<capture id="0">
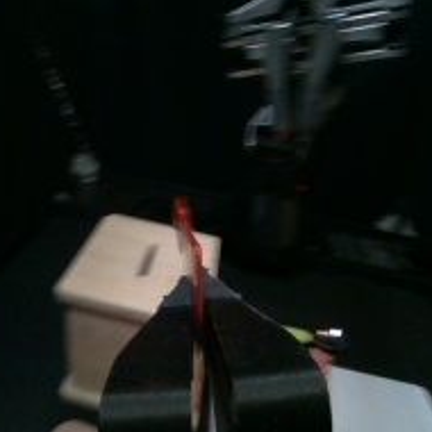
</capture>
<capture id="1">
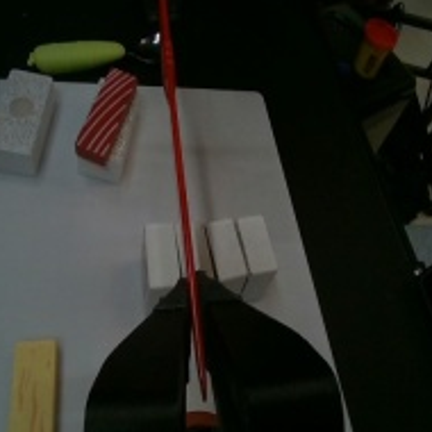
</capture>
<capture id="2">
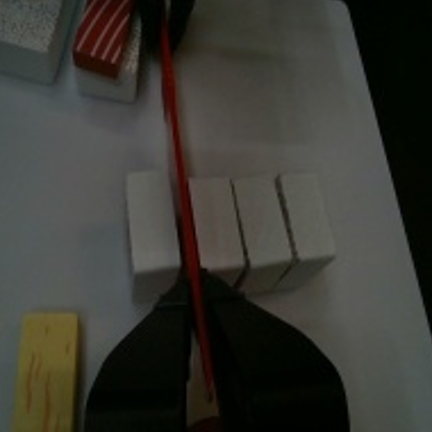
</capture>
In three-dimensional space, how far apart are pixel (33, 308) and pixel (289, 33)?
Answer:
189 millimeters
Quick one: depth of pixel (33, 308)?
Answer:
150 millimeters
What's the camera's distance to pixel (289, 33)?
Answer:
228 millimeters
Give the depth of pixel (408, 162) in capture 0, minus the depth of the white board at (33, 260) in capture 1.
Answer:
564 millimeters
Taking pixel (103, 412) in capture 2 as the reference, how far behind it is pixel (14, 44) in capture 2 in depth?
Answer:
104 millimeters
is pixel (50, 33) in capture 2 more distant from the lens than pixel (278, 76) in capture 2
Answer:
nope
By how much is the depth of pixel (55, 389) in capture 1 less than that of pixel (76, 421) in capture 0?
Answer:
122 millimeters
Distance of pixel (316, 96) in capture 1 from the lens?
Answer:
412 millimeters
